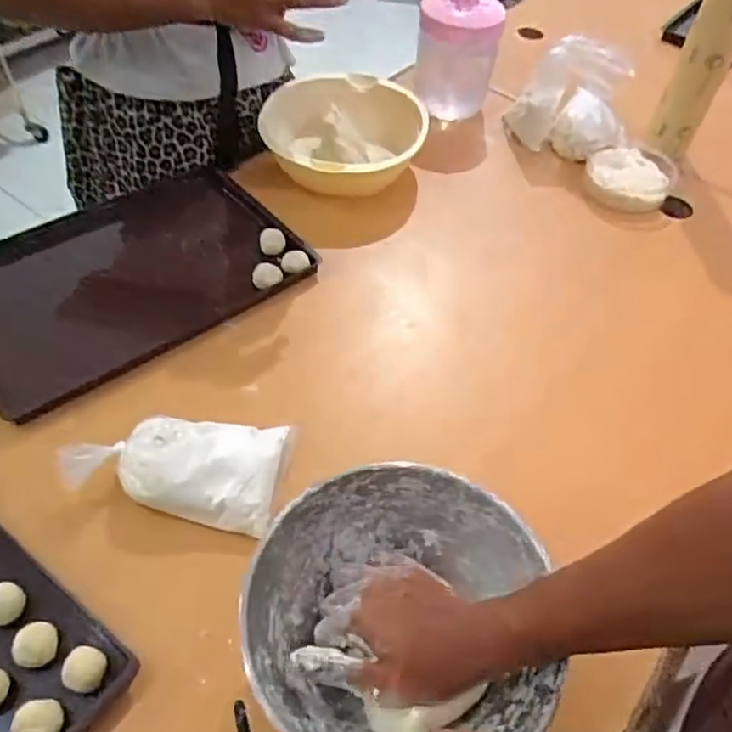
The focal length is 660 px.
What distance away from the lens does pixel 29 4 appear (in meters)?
0.717

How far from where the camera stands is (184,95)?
874mm

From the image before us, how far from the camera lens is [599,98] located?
0.959m

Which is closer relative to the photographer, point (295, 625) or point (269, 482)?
point (295, 625)

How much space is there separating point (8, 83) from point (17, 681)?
6.805ft

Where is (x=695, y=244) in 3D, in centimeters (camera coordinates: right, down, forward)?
(45.8, -16.8, 91.1)

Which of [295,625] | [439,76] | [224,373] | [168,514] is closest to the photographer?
[295,625]

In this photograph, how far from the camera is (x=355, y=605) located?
1.539ft

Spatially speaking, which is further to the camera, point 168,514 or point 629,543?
point 168,514

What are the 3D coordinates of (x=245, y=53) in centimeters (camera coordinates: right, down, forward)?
(-15.8, -41.2, 86.3)

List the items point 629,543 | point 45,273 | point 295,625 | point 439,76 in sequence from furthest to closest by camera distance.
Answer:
point 439,76
point 45,273
point 295,625
point 629,543

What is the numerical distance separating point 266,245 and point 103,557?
404 mm

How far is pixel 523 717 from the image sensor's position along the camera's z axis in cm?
43.4

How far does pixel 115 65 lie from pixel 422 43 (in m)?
0.436

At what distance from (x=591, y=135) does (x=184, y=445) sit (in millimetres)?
726

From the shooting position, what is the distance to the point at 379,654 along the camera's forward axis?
448mm

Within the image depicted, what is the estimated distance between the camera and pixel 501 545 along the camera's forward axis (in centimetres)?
51.2

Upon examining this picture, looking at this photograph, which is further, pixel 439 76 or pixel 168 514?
pixel 439 76

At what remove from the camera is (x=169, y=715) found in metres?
0.469

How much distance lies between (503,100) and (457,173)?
21.7cm

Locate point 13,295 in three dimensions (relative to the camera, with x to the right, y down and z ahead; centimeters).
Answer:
(-40.2, -8.1, 74.8)

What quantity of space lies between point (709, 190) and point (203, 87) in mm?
722

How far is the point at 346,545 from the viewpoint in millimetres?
537
